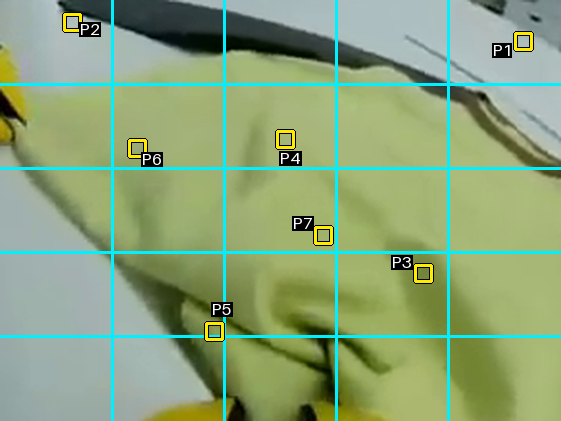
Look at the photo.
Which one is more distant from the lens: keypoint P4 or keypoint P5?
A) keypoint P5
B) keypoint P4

B)

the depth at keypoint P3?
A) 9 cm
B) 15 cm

B)

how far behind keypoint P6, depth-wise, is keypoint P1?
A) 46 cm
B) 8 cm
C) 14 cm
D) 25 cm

A)

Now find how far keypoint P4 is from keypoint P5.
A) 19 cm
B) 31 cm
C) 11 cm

C)

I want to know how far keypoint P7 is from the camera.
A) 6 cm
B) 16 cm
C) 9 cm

B)

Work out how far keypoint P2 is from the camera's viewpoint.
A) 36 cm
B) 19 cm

A)

